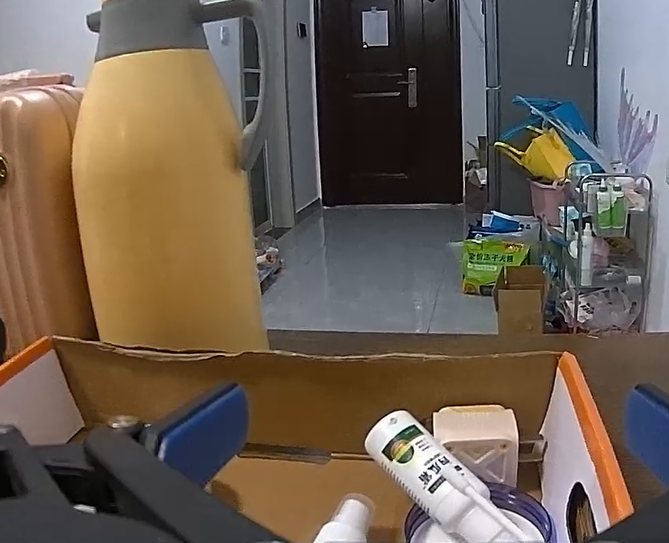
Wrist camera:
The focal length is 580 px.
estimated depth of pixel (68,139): 0.417 metres.
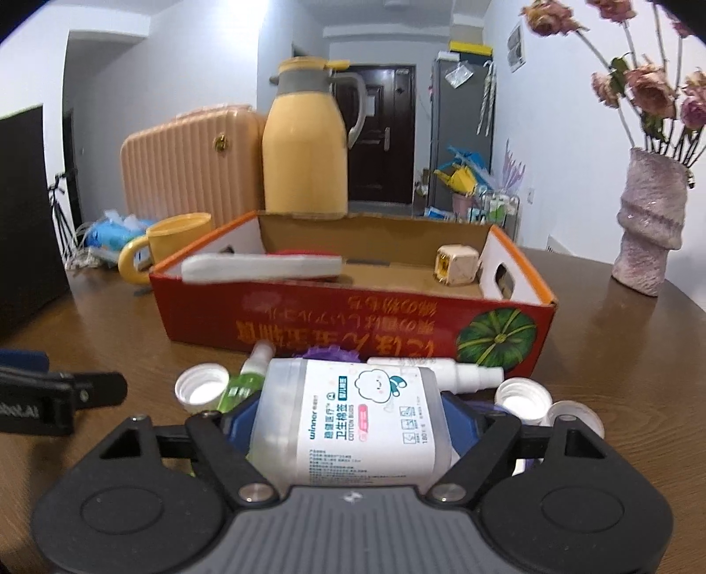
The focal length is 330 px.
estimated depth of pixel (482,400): 0.217 metres.
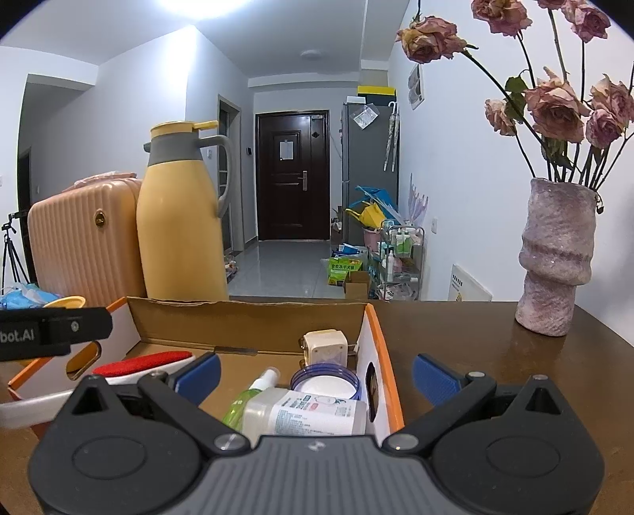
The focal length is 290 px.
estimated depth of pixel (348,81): 3.589 metres.
